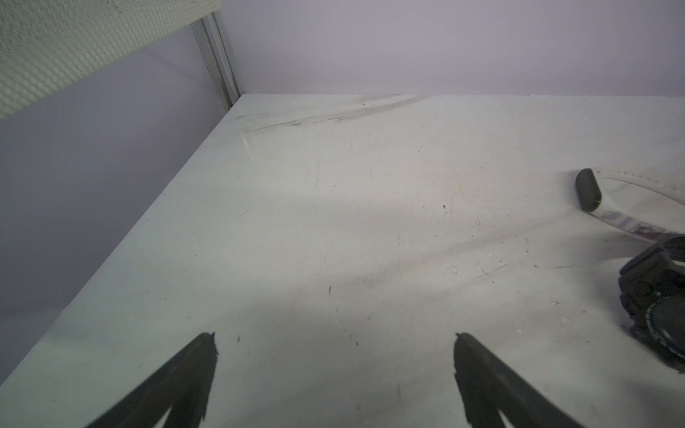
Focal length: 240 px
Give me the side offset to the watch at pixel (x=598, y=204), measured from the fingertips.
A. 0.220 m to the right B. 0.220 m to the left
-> A.
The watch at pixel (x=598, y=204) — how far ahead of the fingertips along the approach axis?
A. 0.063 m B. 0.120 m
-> B.
